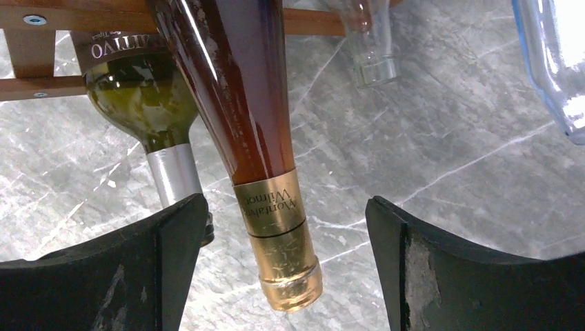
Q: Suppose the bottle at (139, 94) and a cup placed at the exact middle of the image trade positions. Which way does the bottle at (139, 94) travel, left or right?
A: right
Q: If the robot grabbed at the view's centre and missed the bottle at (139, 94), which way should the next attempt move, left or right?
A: left
